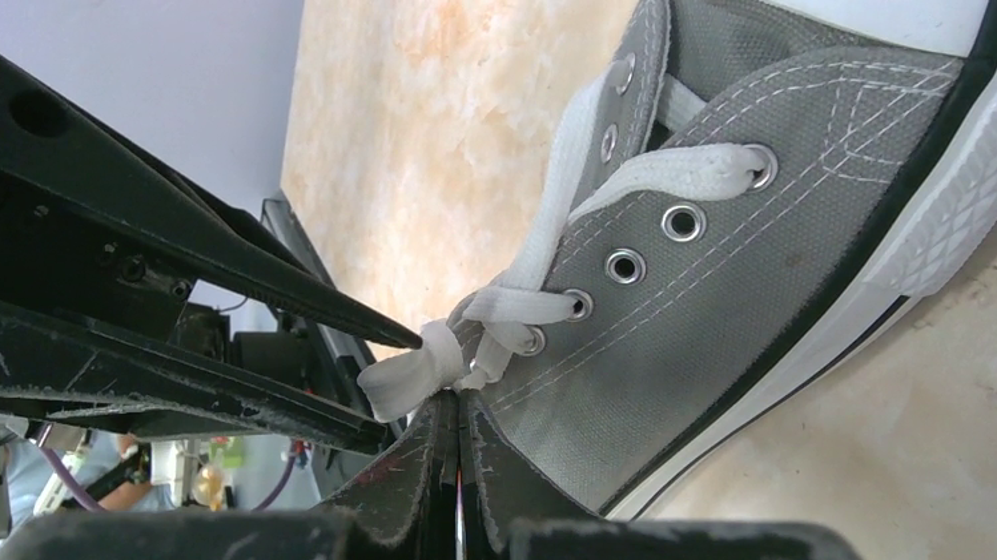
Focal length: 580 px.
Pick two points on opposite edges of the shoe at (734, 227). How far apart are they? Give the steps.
Physical size: about 8.2 cm
Endpoints: (570, 105), (877, 335)
Size in pixels = sqrt((877 - 570)^2 + (335 - 105)^2) = 384 px
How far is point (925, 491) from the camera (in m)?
0.120
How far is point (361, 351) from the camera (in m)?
0.432
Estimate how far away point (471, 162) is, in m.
0.287
